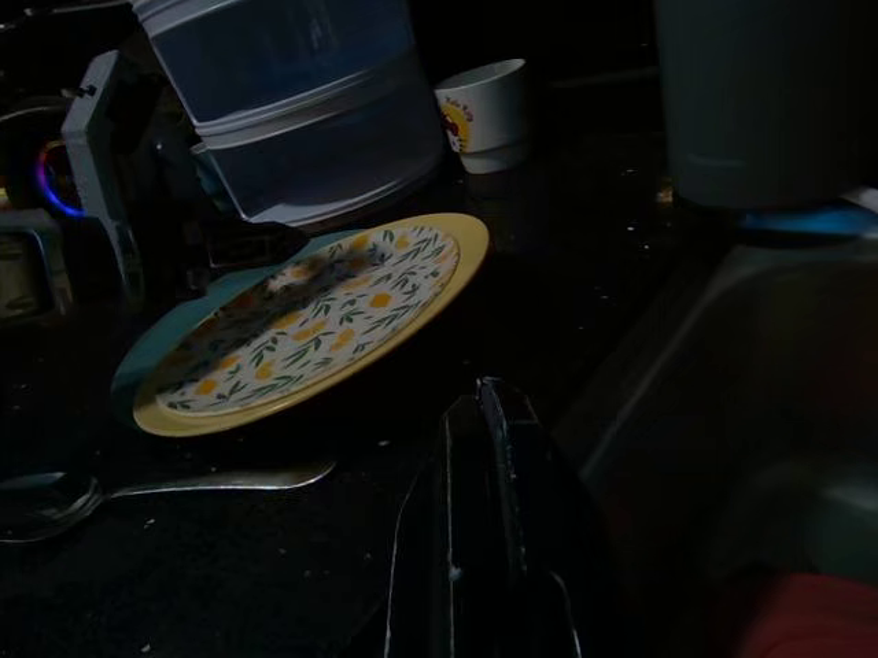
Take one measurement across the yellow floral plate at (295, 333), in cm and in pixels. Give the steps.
Actual size ≈ 19.5 cm
Edge pixels: (138, 421), (484, 229)
Size in the image = √((484 − 138)² + (421 − 229)²) = 396 px
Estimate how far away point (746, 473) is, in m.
0.349
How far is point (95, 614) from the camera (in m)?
0.199
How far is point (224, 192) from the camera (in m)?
0.582
